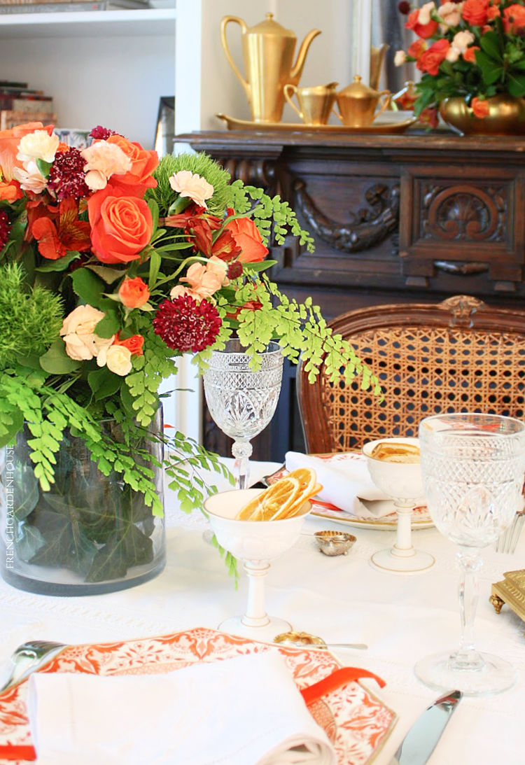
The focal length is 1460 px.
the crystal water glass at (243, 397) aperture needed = 0.08 metres
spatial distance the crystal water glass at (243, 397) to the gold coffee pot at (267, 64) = 1.54 metres
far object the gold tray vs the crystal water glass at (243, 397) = The gold tray
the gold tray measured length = 0.40 metres
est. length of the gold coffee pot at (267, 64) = 0.22 metres
